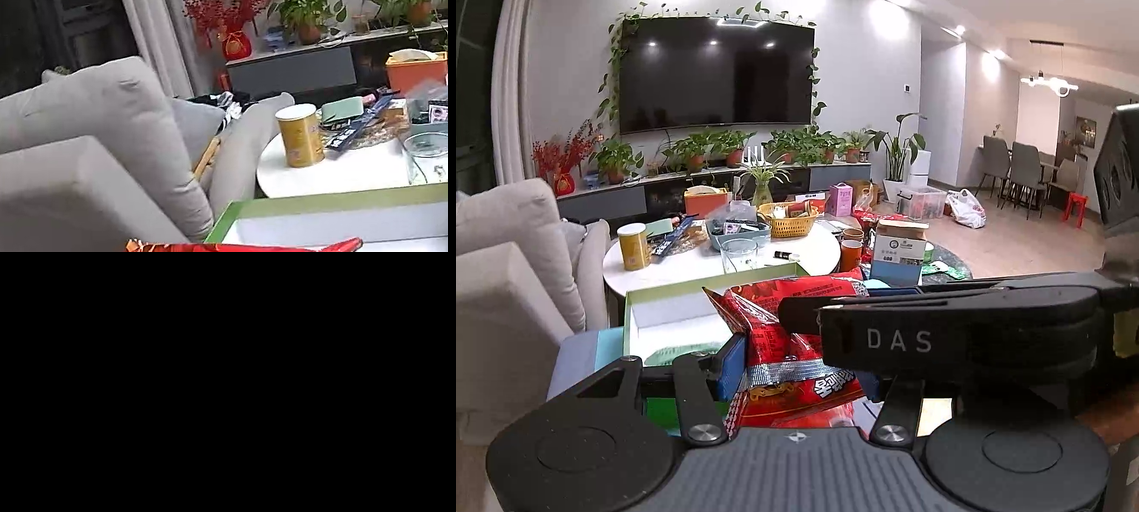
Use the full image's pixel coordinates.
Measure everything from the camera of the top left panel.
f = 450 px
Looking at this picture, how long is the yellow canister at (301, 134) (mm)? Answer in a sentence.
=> At full length, the yellow canister at (301, 134) measures close to 133 millimeters.
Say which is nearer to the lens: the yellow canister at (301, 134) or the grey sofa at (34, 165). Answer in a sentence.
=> Between the yellow canister at (301, 134) and the grey sofa at (34, 165), the lens is nearest to the grey sofa.
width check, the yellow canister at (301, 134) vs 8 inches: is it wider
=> no
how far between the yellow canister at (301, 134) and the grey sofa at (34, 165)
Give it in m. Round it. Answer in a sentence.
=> The distance of the yellow canister at (301, 134) from the grey sofa at (34, 165) is about 0.55 meters.
